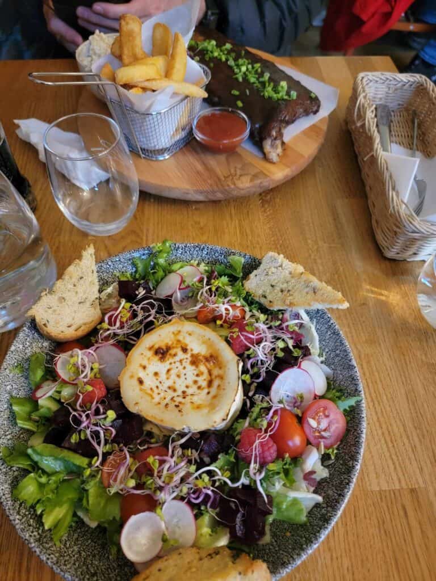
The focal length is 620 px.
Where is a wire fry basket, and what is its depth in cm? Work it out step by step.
Position in the image: (138, 124)
Opposite edges: (30, 74), (191, 135)
Span in pixels = sqrt((191 - 30)^2 + (135 - 74)^2) = 172 px
Real span ≈ 16.8 cm
Distance from the camera = focal length * real span / span in pixels = 620 * 16.8 / 172 = 60.6 cm
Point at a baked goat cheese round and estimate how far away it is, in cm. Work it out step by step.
Position in the image: (183, 378)
Opposite edges: (126, 363), (242, 395)
Span in pixels = sqrt((242 - 126)^2 + (395 - 363)^2) = 120 px
Real span ≈ 8.8 cm
Distance from the camera = focal length * real span / span in pixels = 620 * 8.8 / 120 = 45.5 cm
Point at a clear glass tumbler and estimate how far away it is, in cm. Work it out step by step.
Position in the image: (92, 173)
Opposite edges: (71, 115), (113, 234)
Span in pixels = sqrt((113 - 71)^2 + (234 - 115)^2) = 126 px
Real span ≈ 11.1 cm
Distance from the camera = focal length * real span / span in pixels = 620 * 11.1 / 126 = 54.6 cm
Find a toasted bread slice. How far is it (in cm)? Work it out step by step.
Position in the image: (290, 286)
Opposite edges: (250, 274), (348, 306)
Span in pixels = sqrt((348 - 250)^2 + (306 - 274)^2) = 103 px
Real span ≈ 8.0 cm
Distance from the camera = focal length * real span / span in pixels = 620 * 8.0 / 103 = 48.2 cm
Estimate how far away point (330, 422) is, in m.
0.43
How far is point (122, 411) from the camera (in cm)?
44.6
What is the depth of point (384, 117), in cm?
63.6
